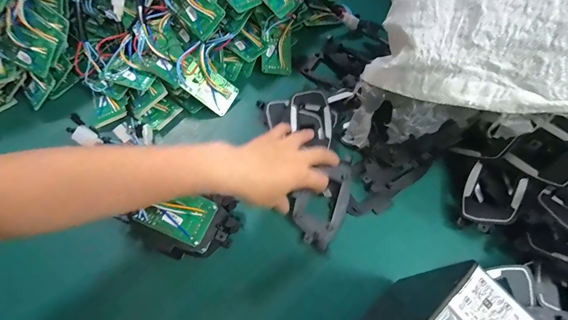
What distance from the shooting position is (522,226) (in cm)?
35.0

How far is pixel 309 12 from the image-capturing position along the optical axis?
0.52 m

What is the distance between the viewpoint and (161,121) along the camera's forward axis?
401 millimetres

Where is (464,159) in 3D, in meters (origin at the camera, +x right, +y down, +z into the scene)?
(0.236, 0.000, 0.375)

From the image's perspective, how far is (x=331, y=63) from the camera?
0.47m

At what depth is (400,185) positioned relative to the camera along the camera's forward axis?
376 mm

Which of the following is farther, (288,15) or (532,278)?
(288,15)

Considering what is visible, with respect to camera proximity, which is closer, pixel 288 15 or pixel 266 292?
pixel 266 292

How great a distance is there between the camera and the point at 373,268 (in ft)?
1.04

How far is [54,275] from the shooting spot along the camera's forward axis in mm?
287

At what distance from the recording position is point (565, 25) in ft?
0.82

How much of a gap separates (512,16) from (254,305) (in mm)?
373

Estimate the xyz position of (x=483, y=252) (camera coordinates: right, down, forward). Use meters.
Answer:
(0.238, 0.110, 0.342)

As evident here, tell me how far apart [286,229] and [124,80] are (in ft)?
0.98

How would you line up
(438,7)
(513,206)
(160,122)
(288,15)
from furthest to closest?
1. (288,15)
2. (160,122)
3. (513,206)
4. (438,7)

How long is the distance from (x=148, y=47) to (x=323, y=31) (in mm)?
296

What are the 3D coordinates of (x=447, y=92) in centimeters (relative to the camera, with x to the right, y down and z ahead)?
(16.4, -6.8, 28.8)

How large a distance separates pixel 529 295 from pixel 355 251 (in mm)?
180

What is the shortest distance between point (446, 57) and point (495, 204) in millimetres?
197

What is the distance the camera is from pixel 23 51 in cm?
38.0

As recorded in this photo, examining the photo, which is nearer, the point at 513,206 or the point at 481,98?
the point at 481,98

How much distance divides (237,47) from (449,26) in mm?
288

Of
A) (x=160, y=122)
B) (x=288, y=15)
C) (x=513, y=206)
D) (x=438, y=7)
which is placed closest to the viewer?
(x=438, y=7)
